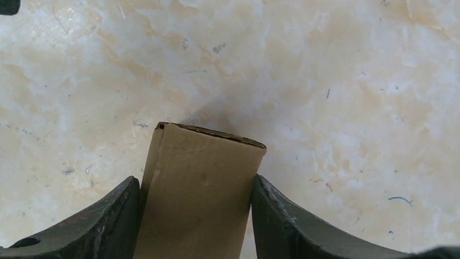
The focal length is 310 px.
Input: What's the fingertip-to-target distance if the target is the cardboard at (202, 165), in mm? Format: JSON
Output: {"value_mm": 17}
